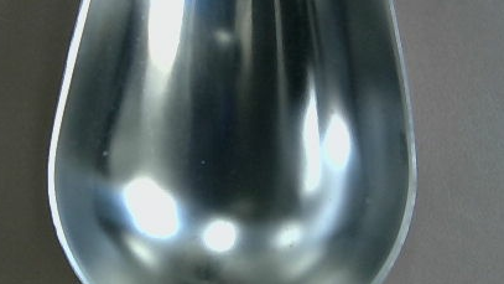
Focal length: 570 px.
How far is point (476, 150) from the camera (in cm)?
18.6
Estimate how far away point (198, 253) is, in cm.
16.8
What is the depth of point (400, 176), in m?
0.151
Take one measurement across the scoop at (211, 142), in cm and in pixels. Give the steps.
Physical size ~ 9.6 cm
Opposite edges: (51, 142), (412, 142)
Apparent size = 412 - 51 = 361 px
